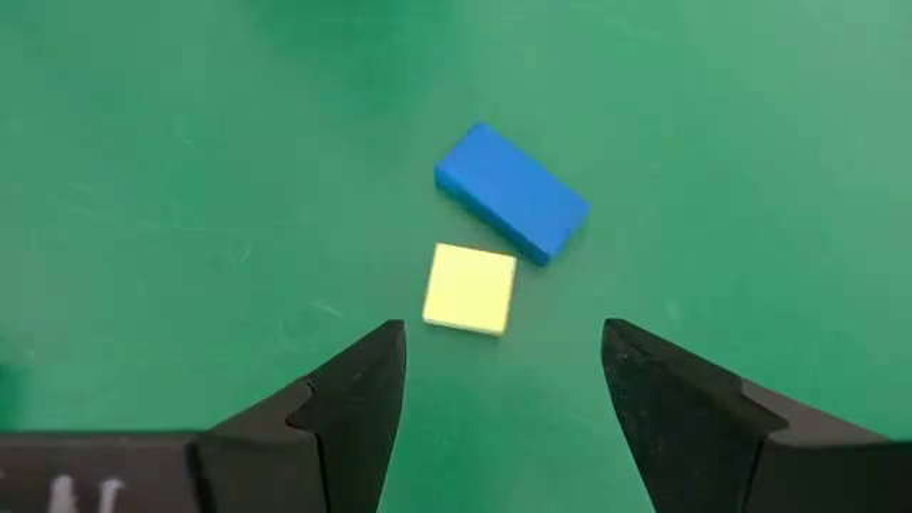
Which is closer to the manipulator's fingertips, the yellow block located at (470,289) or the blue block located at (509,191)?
The yellow block.

